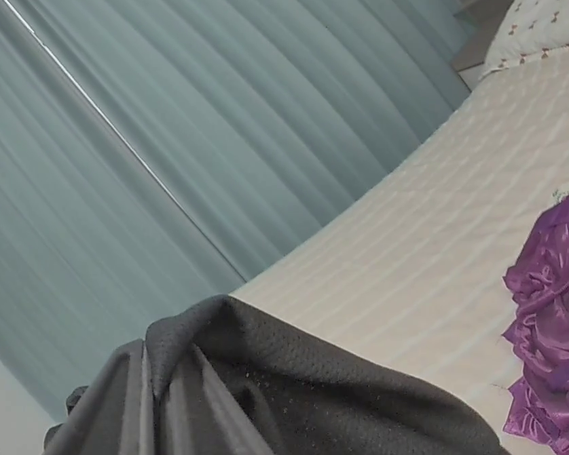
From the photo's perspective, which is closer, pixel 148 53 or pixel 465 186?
pixel 465 186

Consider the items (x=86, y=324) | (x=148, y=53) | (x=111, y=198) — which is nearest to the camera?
(x=148, y=53)

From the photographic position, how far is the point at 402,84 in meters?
1.495

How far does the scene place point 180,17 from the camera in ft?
4.284

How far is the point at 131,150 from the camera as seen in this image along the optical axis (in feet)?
4.689

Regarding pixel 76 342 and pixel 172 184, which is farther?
pixel 76 342

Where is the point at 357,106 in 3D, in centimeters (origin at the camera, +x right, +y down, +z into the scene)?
(32.8, -49.5, 149.3)

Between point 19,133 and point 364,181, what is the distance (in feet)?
5.488

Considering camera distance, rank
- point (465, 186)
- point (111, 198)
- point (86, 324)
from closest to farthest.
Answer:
1. point (465, 186)
2. point (111, 198)
3. point (86, 324)

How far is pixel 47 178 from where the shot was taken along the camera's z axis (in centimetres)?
143.7

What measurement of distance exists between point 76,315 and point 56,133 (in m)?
0.994

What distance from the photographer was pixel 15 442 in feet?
5.015

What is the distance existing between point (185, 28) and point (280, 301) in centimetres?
116.2

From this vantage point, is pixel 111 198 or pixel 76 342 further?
pixel 76 342

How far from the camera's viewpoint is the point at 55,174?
143.7 centimetres

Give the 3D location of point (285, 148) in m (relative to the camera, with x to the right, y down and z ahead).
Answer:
(0.012, -0.328, 1.508)

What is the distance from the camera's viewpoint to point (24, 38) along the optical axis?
4.015ft

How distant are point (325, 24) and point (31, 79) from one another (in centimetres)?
141.9

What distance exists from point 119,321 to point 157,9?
1.560m

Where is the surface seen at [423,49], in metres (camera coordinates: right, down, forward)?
(0.656, -0.733, 1.473)

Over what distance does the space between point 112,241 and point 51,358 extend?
90.7 cm

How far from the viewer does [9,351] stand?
1688mm

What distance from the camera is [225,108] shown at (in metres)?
1.435
